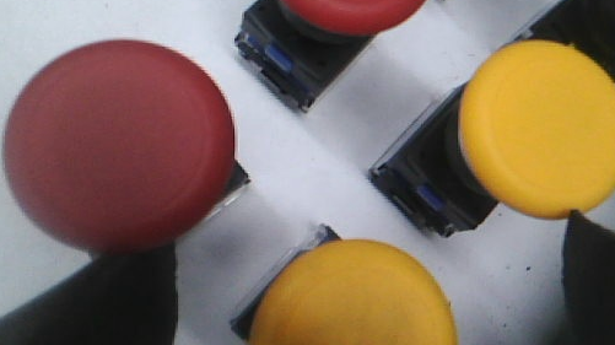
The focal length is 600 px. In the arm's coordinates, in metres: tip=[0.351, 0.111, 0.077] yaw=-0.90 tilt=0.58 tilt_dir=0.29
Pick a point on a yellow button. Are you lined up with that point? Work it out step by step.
Yellow button: pixel (350, 343)
Where the gripper would land: (367, 305)
Offset right in the image ≈ -0.004 m
Offset up in the image ≈ -0.005 m
Image right, in the arm's axes = (cos(yaw), sin(yaw)) = (cos(-0.90), sin(-0.90)) = (0.622, -0.783)
Image up, in the arm's axes = (-sin(yaw), cos(yaw)) = (0.783, 0.622)
Move = offset right · image right + offset up · image up = -0.004 · (0.622, -0.783) + (-0.005) · (0.783, 0.622) = (-0.006, 0.000) m
New position = tip + move = (0.351, 0.111) + (-0.006, 0.000) = (0.345, 0.111) m
Distance to move = √((-0.006)² + 0.000²) = 0.006 m
Lined up (within 0.02 m)? 0.006 < 0.02, so yes
